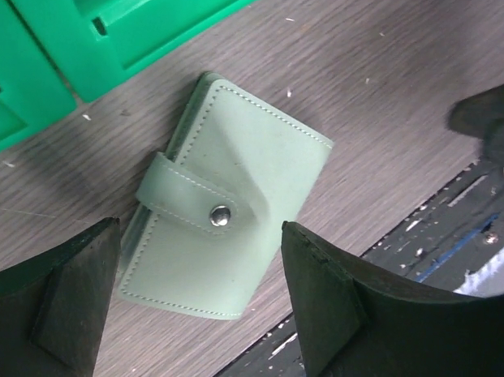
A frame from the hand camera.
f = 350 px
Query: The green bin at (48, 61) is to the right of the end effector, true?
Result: No
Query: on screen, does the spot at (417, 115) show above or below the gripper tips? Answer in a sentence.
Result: The spot at (417, 115) appears above the gripper tips in the picture.
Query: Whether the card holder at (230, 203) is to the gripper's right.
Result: Yes
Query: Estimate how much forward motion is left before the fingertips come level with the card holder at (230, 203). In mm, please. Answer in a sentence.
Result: I'd say 10 mm.
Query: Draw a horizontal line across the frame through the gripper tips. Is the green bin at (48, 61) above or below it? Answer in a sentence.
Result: In the frame, the green bin at (48, 61) is above the gripper tips.
